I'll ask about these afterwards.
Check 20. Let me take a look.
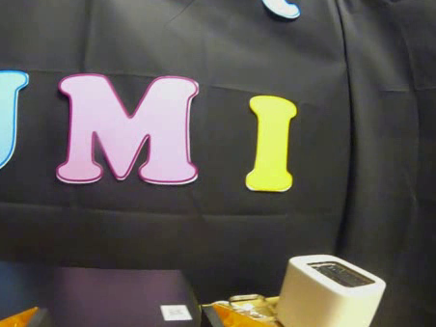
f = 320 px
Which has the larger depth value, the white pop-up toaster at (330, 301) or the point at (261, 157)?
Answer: the point at (261, 157)
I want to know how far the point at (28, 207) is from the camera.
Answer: ~64.2 centimetres
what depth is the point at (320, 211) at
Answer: ~95.4 centimetres
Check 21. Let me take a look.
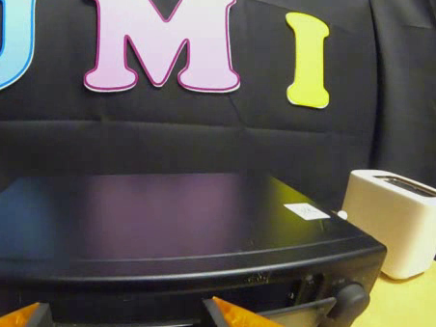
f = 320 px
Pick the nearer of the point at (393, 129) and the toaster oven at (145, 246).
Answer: the toaster oven at (145, 246)
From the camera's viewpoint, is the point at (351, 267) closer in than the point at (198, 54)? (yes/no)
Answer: yes
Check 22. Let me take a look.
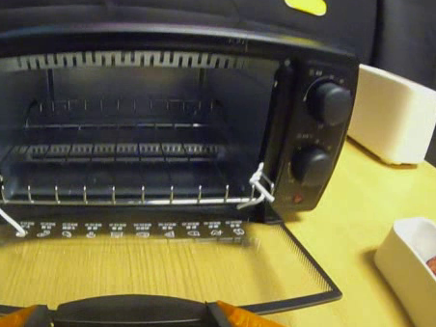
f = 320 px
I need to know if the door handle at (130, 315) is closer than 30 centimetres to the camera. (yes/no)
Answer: yes
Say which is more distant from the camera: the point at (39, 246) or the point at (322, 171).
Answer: the point at (322, 171)
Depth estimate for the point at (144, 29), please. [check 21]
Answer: ~61.5 centimetres
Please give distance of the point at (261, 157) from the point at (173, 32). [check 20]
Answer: ~46.1 centimetres
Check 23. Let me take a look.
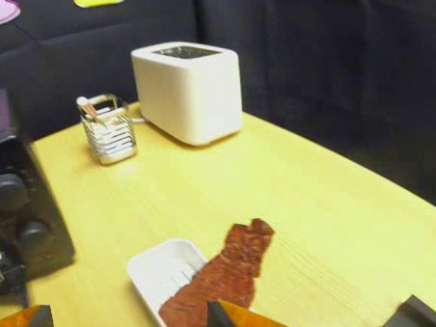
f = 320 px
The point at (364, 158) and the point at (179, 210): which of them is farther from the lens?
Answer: the point at (364, 158)
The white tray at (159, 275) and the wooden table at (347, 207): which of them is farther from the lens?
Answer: the wooden table
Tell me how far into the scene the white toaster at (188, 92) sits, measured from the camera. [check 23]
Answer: ~46.2 centimetres
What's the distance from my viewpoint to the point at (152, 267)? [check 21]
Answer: ~16.9 centimetres
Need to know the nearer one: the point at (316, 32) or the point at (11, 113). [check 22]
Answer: the point at (11, 113)
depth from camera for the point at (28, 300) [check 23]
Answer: ~26.3 centimetres
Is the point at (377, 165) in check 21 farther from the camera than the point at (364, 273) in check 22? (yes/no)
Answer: yes
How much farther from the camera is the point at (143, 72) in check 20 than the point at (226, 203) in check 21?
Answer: 47.5 centimetres
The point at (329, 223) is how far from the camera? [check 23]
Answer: ~37.7 centimetres
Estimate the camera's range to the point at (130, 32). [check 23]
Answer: ~78.2 centimetres
